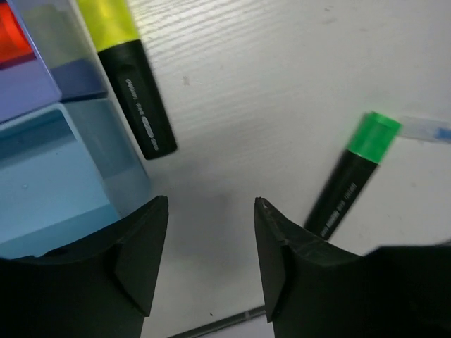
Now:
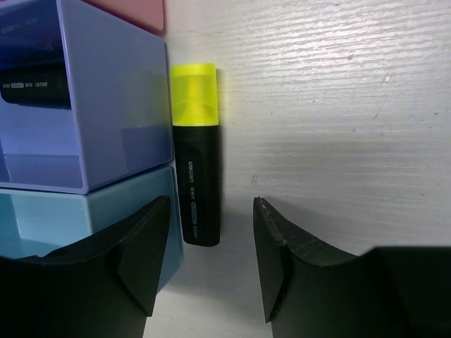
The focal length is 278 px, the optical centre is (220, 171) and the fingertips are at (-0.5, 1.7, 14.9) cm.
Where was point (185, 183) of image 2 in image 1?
[130, 101]
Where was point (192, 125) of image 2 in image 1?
[117, 44]
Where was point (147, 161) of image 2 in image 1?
[89, 89]
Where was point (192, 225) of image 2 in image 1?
[150, 140]
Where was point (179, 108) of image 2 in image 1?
[98, 30]
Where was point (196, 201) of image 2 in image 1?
[147, 116]
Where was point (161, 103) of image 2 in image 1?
[75, 38]
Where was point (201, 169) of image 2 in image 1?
[140, 82]
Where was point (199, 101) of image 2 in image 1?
[114, 19]
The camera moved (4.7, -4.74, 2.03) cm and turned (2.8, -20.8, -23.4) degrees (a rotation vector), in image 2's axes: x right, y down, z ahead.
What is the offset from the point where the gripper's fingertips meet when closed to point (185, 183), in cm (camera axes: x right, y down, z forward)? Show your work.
Same point in image 1: (130, 101)
Lens distortion: small
Without the rotation = (130, 101) rotated by (-2.8, 20.8, 23.4) degrees = (262, 108)
Shift in x = 262 - 185 = 77 px
Pixels from centre = 262 - 220 = 42 px
Depth = (focal length × move right - pixels from centre × move ahead) / shift = (278 × 4.7 - 42 × 2.03) / 77 = (1306.6 - 85.26) / 77 = 1221.34 / 77 = 15.9 cm
Right of the camera = (x - centre x) × depth / focal length = (185 - 220) × 15.9 / 278 = -2.0 cm
Down from the camera = (y - centre y) × depth / focal length = (183 - 171) × 15.9 / 278 = 0.7 cm
From the fingertips = (right, down, depth) - fingertips = (-2.0, 0.7, 15.9) - (-0.5, 1.7, 14.9) = (-1.5, -1.0, 1.0) cm
Between the fingers? maybe
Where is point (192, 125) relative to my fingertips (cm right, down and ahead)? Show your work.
Same point in image 1: (117, 44)
Lens distortion: small
Without the rotation = (117, 44) rotated by (-2.8, 20.8, 23.4) degrees = (273, 55)
Shift in x = 273 - 192 = 81 px
Pixels from centre = 273 - 220 = 53 px
Depth = (focal length × move right - pixels from centre × move ahead) / shift = (278 × 4.7 - 53 × 2.03) / 81 = (1306.6 - 107.59) / 81 = 1199.01 / 81 = 14.8 cm
Right of the camera = (x - centre x) × depth / focal length = (192 - 220) × 14.8 / 278 = -1.5 cm
Down from the camera = (y - centre y) × depth / focal length = (125 - 171) × 14.8 / 278 = -2.4 cm
From the fingertips = (right, down, depth) - fingertips = (-1.5, -2.4, 14.8) - (-0.5, 1.7, 14.9) = (-1.0, -4.1, -0.1) cm
Between the fingers? no
